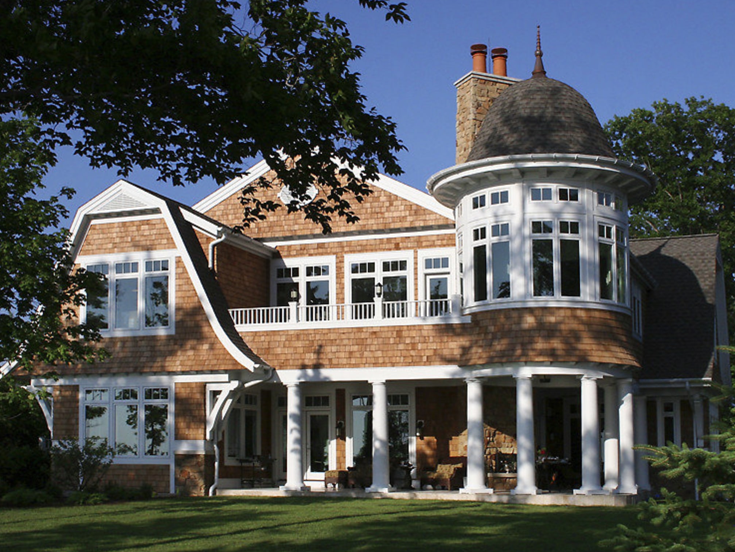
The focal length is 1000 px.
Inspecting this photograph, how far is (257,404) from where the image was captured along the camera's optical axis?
24.5m

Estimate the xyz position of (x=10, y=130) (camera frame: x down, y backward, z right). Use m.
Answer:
(-2.74, -19.15, -6.72)

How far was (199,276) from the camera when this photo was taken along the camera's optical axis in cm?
2203

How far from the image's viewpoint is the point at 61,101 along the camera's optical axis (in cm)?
1011

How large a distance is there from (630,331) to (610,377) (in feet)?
3.88

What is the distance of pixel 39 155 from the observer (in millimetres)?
19959

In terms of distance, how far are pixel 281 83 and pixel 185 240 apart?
41.9ft

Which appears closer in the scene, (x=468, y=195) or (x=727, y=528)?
(x=727, y=528)

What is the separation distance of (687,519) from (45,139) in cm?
775

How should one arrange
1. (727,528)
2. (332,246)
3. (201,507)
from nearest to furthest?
(727,528) < (201,507) < (332,246)

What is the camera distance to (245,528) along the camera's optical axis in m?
13.9

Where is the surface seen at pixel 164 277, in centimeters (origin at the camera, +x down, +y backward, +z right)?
(2, -2247, -451)

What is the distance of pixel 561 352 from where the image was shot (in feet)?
62.1

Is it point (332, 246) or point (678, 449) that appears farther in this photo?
point (332, 246)

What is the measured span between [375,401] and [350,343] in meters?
1.38

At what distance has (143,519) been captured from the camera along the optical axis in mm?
15464

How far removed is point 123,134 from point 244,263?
535 inches

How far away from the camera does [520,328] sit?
1926cm

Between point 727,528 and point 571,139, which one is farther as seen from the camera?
point 571,139

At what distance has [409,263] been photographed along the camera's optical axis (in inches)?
943

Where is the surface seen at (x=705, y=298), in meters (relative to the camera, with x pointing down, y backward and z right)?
(0.54, -23.78, 8.09)

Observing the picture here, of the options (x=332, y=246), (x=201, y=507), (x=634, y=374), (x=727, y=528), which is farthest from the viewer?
(x=332, y=246)

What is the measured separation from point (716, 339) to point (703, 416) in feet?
6.61
